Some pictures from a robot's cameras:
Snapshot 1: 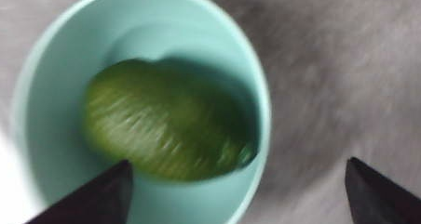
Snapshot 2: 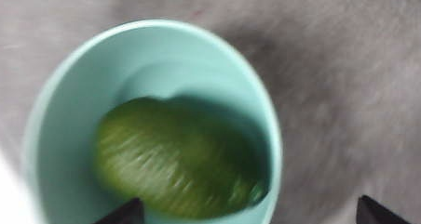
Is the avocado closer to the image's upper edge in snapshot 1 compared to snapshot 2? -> yes
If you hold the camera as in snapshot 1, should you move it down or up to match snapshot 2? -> up
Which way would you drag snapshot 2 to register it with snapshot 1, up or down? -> up
